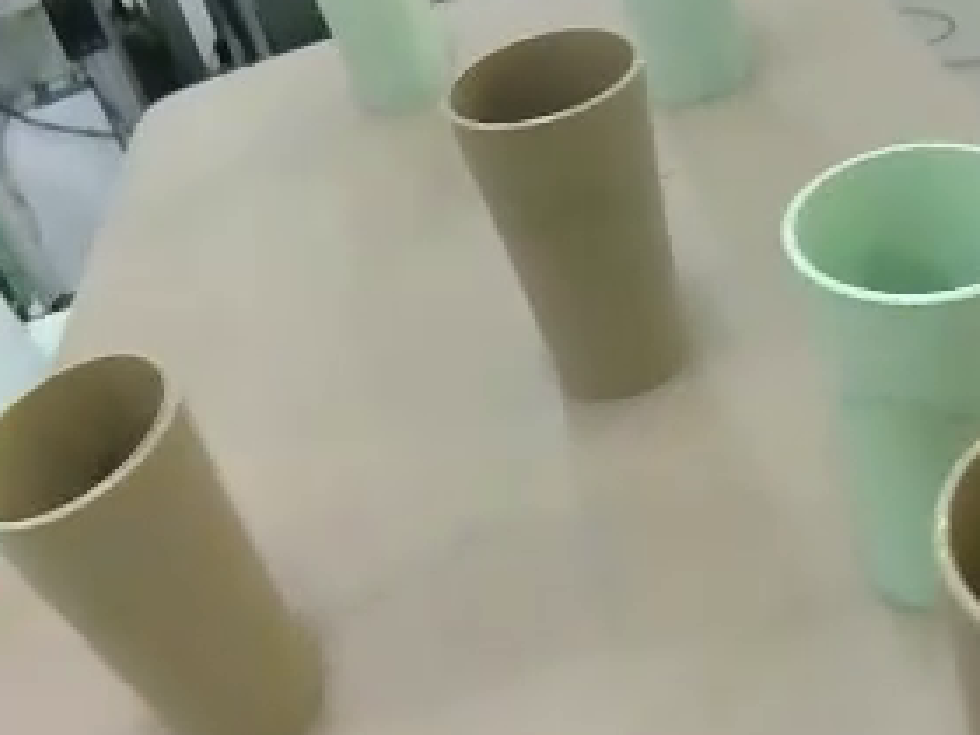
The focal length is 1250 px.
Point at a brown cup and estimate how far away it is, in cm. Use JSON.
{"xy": [603, 176], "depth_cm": 50.9}
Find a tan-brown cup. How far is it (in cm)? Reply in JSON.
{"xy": [131, 498], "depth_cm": 38.1}
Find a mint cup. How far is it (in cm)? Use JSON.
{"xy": [922, 246], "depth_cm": 42.5}
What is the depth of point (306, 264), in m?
0.755
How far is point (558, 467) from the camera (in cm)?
57.3
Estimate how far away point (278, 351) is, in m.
0.692
